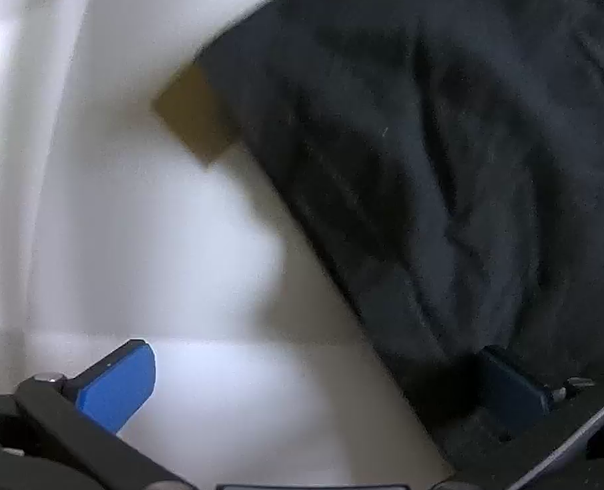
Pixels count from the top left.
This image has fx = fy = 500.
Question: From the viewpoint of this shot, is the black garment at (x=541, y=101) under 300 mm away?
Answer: yes

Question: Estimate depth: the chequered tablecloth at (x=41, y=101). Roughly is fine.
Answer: The depth is 215 mm.

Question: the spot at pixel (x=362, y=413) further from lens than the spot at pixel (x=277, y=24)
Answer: no

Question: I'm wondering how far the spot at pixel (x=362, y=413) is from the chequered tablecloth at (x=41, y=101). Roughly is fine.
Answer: roughly 203 mm

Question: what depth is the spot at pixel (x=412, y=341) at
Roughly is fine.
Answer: Roughly 151 mm from the viewpoint.

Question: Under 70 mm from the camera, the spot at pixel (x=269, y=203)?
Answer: no

